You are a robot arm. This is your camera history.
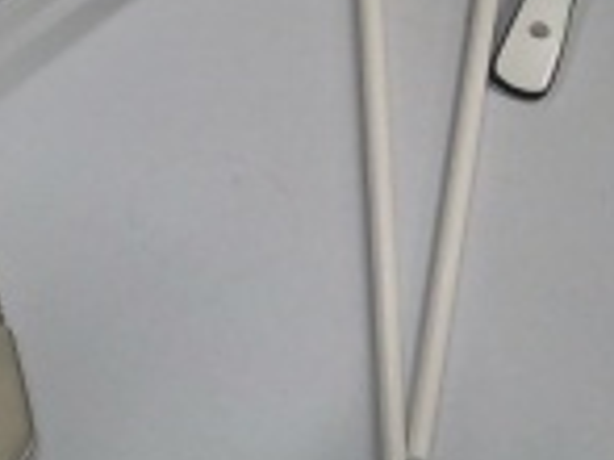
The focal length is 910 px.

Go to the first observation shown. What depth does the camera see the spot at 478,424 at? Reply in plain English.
The spot at 478,424 appears at a camera distance of 7.4 inches.

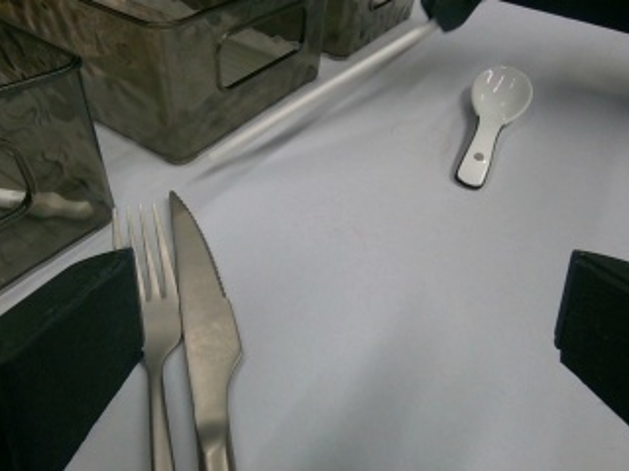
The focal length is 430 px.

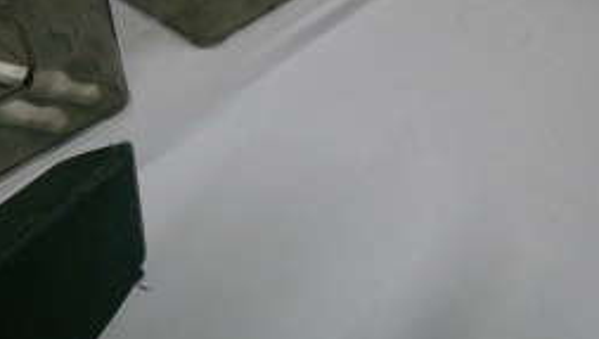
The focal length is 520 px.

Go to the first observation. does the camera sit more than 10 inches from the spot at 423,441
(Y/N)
N

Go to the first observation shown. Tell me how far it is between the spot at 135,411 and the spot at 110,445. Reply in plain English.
The 3D distance between the spot at 135,411 and the spot at 110,445 comes to 0.3 inches.

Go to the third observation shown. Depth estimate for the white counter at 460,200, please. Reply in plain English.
The camera is separated from the white counter at 460,200 by 7.7 inches.

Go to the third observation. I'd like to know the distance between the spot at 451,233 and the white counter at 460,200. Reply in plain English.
A string stretched from the spot at 451,233 to the white counter at 460,200 would measure 0.7 inches.

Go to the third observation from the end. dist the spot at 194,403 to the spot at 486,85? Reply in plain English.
The direct distance between the spot at 194,403 and the spot at 486,85 works out to 5.3 inches.

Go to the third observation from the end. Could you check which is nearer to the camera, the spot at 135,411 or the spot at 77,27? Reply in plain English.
Of the spot at 135,411 and the spot at 77,27, the shallower in depth is the spot at 135,411.

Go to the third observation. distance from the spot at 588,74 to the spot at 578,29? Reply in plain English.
The spot at 578,29 lies at a distance from the spot at 588,74 of about 1.6 inches.

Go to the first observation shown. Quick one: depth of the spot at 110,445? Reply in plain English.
The spot at 110,445 has a depth from the camera of 6.6 inches.

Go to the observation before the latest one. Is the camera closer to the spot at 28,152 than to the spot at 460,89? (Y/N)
Y

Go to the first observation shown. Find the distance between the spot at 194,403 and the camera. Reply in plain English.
Seen from the camera, the spot at 194,403 lies at a depth of 7.0 inches.

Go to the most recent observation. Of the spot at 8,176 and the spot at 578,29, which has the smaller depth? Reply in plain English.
Looking at the spot at 8,176 and the spot at 578,29, what sits nearer the lens is the spot at 8,176.

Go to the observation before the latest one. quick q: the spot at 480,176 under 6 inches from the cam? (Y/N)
N

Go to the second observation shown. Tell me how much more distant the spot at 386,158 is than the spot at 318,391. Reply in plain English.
Along the viewing axis, the spot at 386,158 lies beyond the spot at 318,391 by 4.1 inches.

